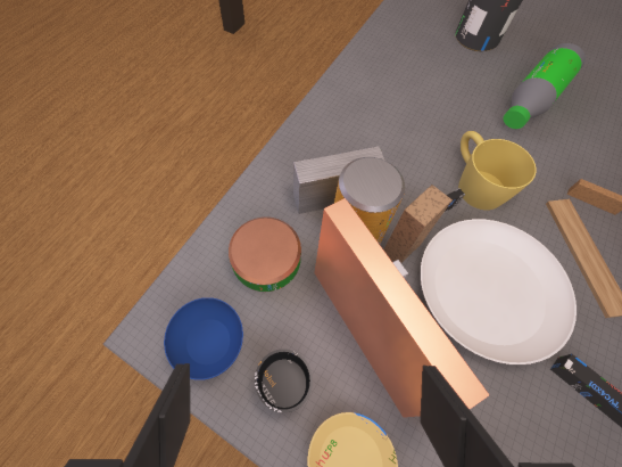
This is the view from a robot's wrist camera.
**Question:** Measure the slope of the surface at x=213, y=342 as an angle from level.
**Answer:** 0°

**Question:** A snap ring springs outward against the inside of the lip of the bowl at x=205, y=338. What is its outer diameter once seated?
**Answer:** 8.0 centimetres

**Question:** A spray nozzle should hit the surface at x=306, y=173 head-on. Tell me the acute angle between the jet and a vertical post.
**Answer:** 0°

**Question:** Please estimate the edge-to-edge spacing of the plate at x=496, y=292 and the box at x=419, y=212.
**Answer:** 0.7 centimetres

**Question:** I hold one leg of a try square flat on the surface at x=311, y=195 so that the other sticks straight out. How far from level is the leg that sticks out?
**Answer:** 0°

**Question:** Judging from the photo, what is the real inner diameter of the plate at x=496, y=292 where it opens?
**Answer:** 16.2 centimetres

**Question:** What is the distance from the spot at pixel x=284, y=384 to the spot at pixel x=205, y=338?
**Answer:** 9.9 centimetres

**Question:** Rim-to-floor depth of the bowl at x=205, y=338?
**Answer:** 2.6 centimetres

